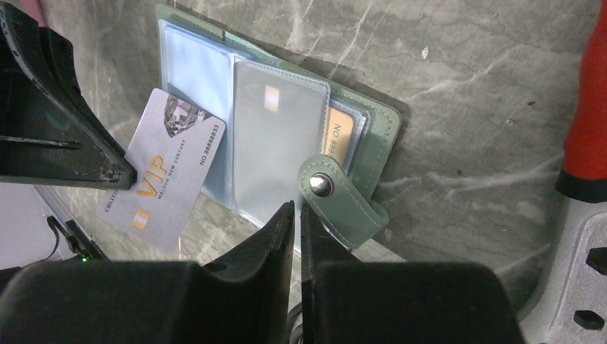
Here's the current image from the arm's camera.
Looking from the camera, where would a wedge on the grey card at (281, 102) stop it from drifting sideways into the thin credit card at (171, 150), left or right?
Left
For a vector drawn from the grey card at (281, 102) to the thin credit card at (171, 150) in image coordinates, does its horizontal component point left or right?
Left
